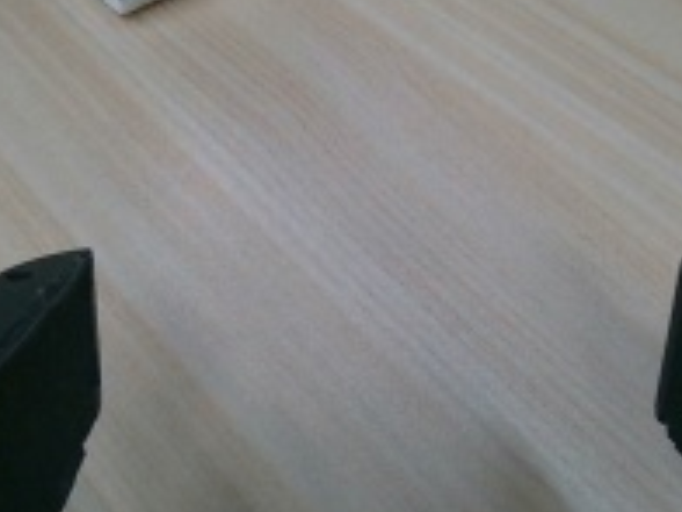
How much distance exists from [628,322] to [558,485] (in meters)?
0.034

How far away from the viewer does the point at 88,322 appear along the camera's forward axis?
0.089 m

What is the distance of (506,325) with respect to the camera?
5.39 inches

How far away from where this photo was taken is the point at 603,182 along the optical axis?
0.153 m

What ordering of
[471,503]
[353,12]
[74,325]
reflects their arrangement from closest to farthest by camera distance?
[74,325] < [471,503] < [353,12]

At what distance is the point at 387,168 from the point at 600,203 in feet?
0.138

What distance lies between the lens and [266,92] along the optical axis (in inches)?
6.19

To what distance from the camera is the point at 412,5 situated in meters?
0.172

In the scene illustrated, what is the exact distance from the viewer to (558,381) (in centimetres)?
13.3

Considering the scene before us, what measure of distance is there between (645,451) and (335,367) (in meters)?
0.053

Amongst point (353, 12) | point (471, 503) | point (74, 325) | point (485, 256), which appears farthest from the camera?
point (353, 12)

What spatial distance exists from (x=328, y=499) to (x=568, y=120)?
92 millimetres

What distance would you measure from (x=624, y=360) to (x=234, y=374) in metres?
0.068

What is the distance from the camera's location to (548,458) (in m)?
0.126

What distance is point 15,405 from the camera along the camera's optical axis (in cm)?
7.0

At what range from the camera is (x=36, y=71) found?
0.510ft

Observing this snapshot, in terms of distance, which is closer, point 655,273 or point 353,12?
point 655,273

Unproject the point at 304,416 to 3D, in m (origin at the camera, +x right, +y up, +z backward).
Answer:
(-0.006, -0.027, -0.127)

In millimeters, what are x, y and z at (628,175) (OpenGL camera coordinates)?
(57, 16, -154)

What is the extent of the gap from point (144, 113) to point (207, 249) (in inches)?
1.35

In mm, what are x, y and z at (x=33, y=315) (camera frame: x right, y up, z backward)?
(-31, -6, -76)

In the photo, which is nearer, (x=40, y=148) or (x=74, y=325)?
(x=74, y=325)
